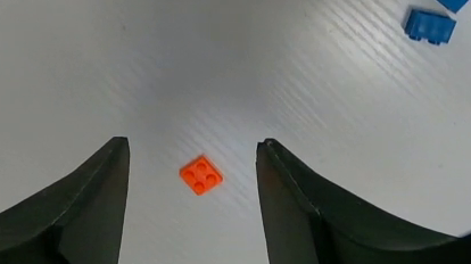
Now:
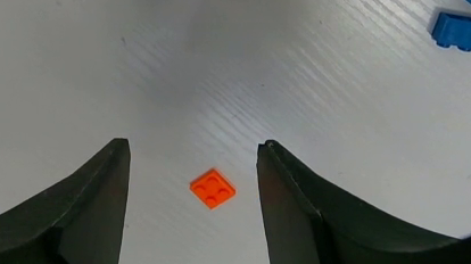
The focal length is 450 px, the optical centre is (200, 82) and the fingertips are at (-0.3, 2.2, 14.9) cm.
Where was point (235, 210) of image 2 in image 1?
[223, 197]
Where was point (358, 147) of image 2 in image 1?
[340, 136]
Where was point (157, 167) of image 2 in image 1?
[148, 154]
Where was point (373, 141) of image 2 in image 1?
[353, 131]
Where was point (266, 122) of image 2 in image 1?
[254, 110]
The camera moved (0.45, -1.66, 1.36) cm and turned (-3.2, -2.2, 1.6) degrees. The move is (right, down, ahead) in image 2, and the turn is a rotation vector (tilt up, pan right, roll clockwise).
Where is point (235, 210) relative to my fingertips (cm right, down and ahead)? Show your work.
Match in image 1: (223, 197)
Lens distortion: small
Corrected for the turn = (223, 197) rotated by (3.2, 2.2, -1.6) degrees = (243, 170)
Disparity in y = 170 - 210 = -40 px
Pixels from centre = 170 - 82 = 88 px
Depth = (focal length · move down - pixels from centre · move ahead) / disparity = (450 · (-1.66) - 88 · 1.36) / (-40) = (-747 - 119.68) / (-40) = -866.68 / (-40) = 21.7 cm
Right of the camera = (x - centre x) · depth / focal length = (235 - 200) · 21.7 / 450 = 1.7 cm
Down from the camera = (y - centre y) · depth / focal length = (210 - 82) · 21.7 / 450 = 6.2 cm
From the fingertips = (right, down, depth) - fingertips = (1.7, 6.2, 21.7) - (-0.3, 2.2, 14.9) = (2.0, 4.0, 6.8) cm
Would closing now pinch that exact spot? no
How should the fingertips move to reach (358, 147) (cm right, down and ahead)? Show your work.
Match in image 1: (340, 136)
Lens distortion: small
Corrected for the turn = (340, 136) rotated by (3.2, 2.2, -1.6) degrees = (360, 107)
Disparity in y = 107 - 147 = -40 px
Pixels from centre = 107 - 82 = 25 px
Depth = (focal length · move down - pixels from centre · move ahead) / disparity = (450 · (-1.66) - 25 · 1.36) / (-40) = (-747 - 34) / (-40) = -781 / (-40) = 19.5 cm
Right of the camera = (x - centre x) · depth / focal length = (358 - 200) · 19.5 / 450 = 6.8 cm
Down from the camera = (y - centre y) · depth / focal length = (147 - 82) · 19.5 / 450 = 2.8 cm
From the fingertips = (right, down, depth) - fingertips = (6.8, 2.8, 19.5) - (-0.3, 2.2, 14.9) = (7.1, 0.6, 4.6) cm
Would closing now pinch that exact spot? no
